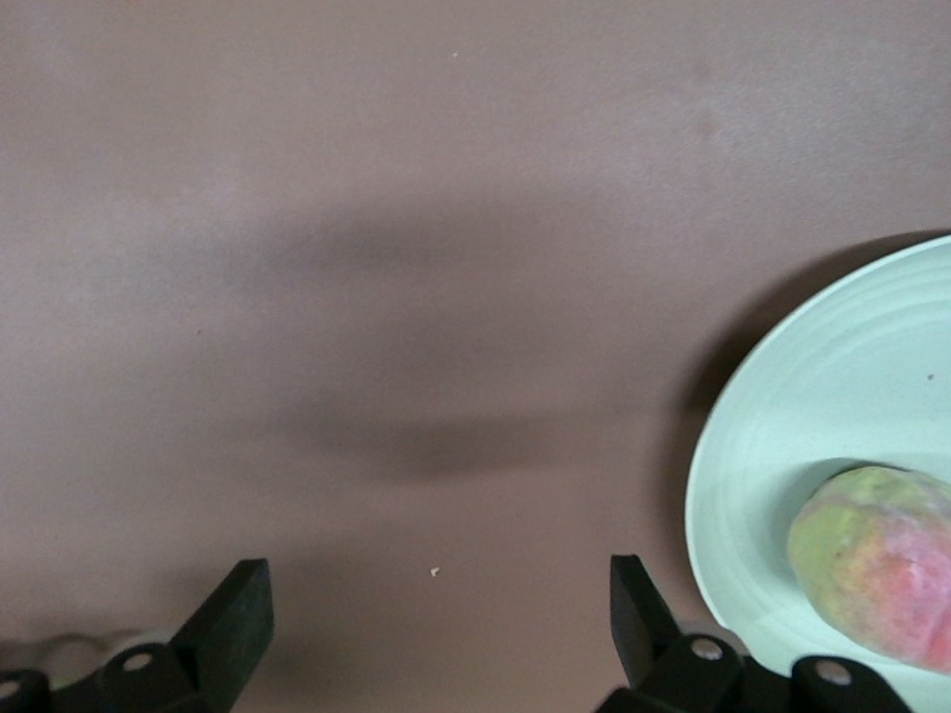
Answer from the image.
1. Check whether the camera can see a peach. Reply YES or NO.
YES
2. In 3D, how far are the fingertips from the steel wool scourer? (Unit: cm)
This photo doesn't show any steel wool scourer.
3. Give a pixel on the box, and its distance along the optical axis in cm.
I don't see any box in this image.
